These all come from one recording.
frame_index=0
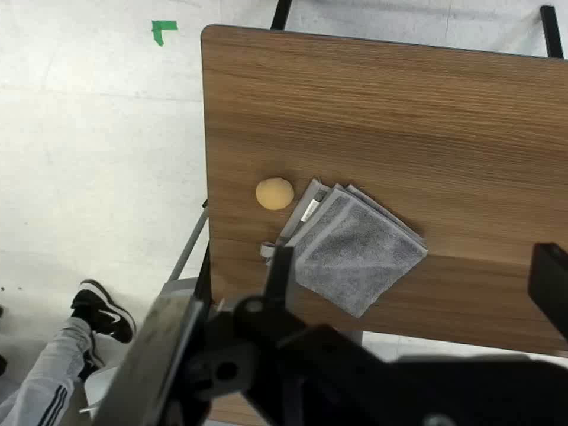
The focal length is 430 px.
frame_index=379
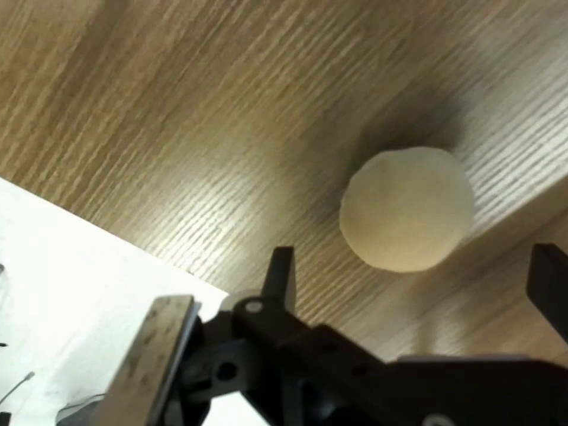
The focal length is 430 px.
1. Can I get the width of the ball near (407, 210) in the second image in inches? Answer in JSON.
{"result_in": 2.0}
